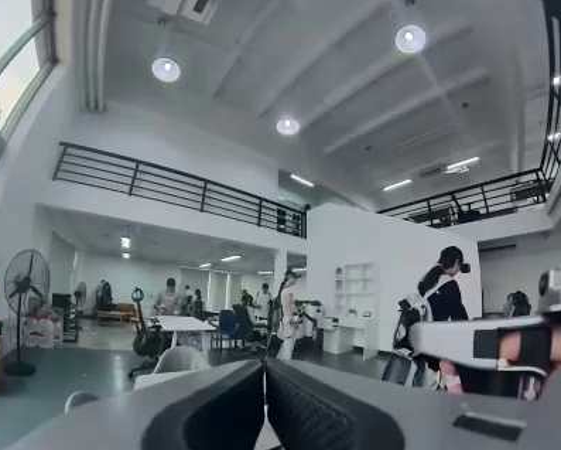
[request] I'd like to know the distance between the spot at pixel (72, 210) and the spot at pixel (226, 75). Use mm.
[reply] 4147 mm.
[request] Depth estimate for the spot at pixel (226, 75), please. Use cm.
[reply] 427.1 cm.
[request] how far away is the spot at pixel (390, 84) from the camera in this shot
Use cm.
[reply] 439.1 cm.
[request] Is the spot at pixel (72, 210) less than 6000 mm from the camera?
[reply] Yep.
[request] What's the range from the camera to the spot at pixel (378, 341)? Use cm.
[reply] 349.6 cm.
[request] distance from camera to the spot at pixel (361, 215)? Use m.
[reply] 4.412 m.
